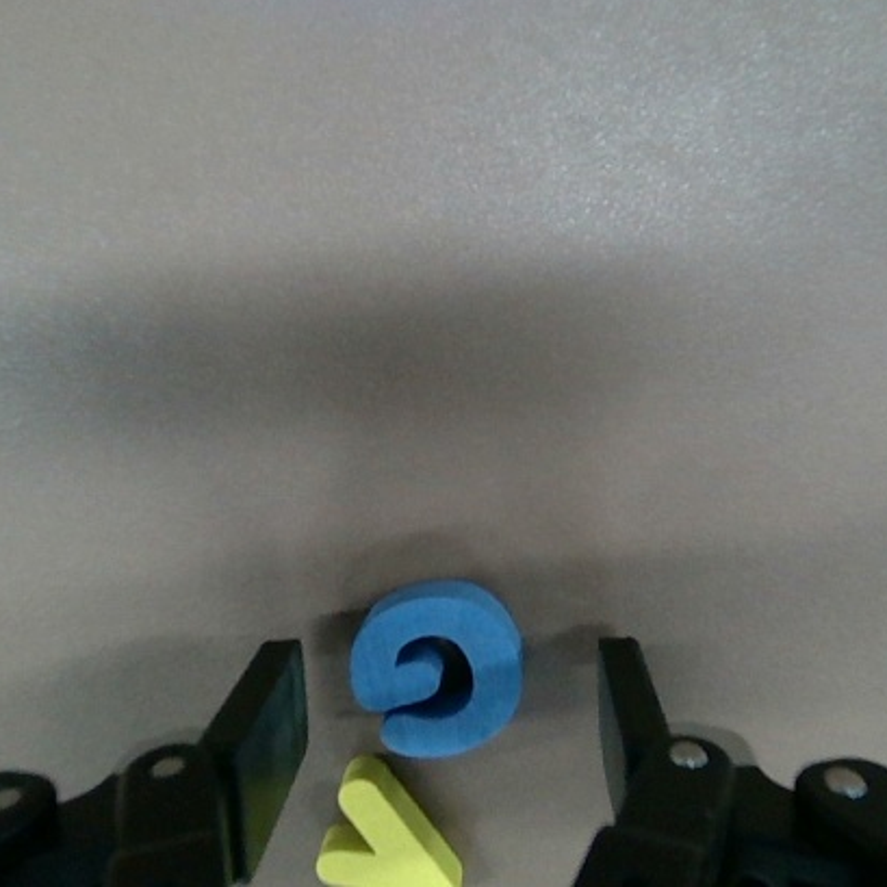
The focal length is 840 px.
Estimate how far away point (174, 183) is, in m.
0.152
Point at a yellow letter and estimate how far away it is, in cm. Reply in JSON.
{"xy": [389, 849], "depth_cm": 16.1}
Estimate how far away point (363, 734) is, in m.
0.165
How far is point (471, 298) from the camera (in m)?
0.154
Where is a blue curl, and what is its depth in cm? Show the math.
Position in the image: (436, 666)
Edges: (436, 582), (436, 757)
Size in the image = 757 - 582 = 175 px
Actual size ≈ 3.2 cm
Distance from the camera = focal length · actual size / size in the image = 840 · 3.2 / 175 = 15.4 cm
